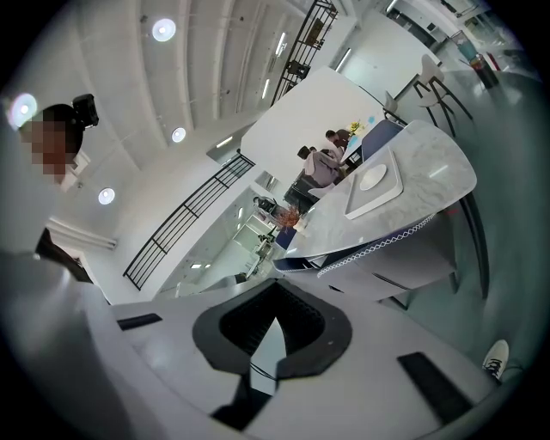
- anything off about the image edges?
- Yes, the corners are black and the view is curved like a fisheye lens.
- Can you tell how far point (274, 158) is from the camera?
- about 14.3 feet
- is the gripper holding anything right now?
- nothing clearly visible in its grip
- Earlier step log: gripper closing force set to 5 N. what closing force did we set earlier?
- The closing force was set to 5 N.
- What distance is the plate at (371, 178) from the camera at?
- about 1.7 feet
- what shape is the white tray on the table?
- It's a rectangle with rounded corners.
- Please determine whether point (357, 284) is closer to the camera than point (286, 179). Write 1 for yes and 0 for no.
- 1
- i need the depth for point (203, 142)
- about 15.7 feet
